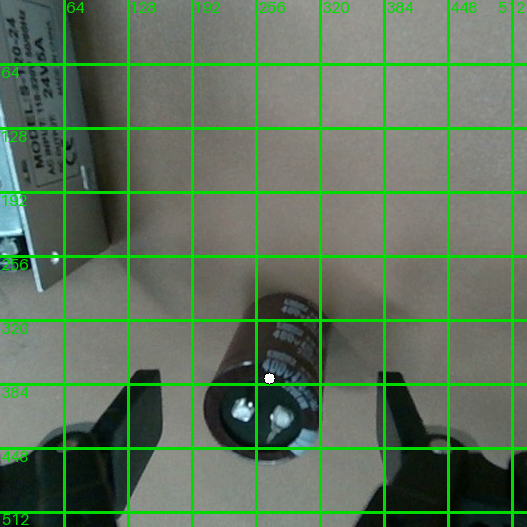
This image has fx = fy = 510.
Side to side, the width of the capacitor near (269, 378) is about 28 mm.
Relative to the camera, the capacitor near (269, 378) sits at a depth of 120 mm.
